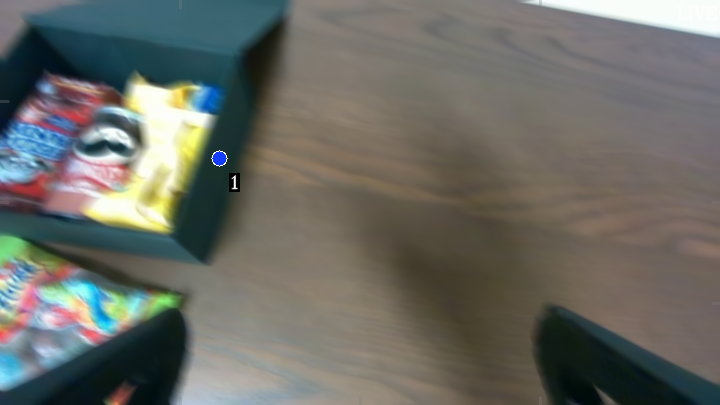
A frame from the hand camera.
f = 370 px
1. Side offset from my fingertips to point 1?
5.0 inches to the left
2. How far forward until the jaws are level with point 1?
9.6 inches
